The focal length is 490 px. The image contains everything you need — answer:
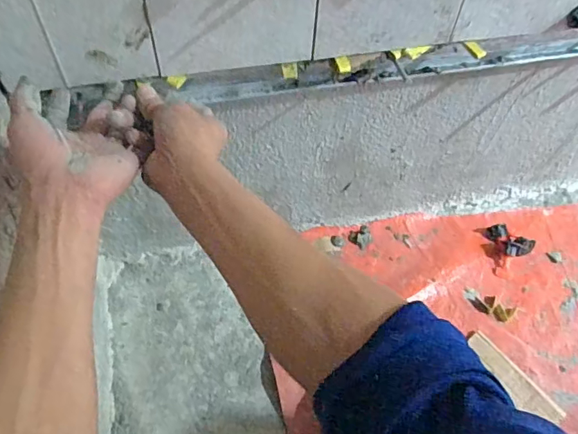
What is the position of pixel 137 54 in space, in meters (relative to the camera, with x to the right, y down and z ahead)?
(-0.138, -0.148, 0.434)

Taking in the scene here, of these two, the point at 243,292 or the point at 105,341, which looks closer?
the point at 243,292

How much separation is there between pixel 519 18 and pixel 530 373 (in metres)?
0.488

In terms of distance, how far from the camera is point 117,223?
0.676 metres

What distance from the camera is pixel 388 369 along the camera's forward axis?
0.283 m

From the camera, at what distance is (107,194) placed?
357mm

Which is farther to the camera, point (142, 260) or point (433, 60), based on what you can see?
point (142, 260)

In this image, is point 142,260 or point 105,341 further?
point 142,260

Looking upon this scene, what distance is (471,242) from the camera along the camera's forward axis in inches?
32.16

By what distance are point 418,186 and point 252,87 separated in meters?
0.358

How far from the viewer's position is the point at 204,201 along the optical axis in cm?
36.6

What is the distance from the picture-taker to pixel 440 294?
755 mm

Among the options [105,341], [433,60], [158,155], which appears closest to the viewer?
[158,155]

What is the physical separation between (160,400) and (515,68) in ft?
2.049

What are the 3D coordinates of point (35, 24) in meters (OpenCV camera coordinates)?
(-0.206, -0.156, 0.384)

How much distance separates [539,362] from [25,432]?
0.679m

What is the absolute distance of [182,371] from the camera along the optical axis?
0.688 metres

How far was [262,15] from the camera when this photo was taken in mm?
429

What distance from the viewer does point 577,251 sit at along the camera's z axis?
2.681 feet

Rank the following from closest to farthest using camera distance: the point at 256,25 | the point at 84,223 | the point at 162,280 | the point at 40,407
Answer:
the point at 40,407 < the point at 84,223 < the point at 256,25 < the point at 162,280

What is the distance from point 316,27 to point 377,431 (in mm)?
348

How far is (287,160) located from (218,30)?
241mm

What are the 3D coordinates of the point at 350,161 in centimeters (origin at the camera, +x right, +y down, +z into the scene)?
(8.6, -7.9, 67.9)
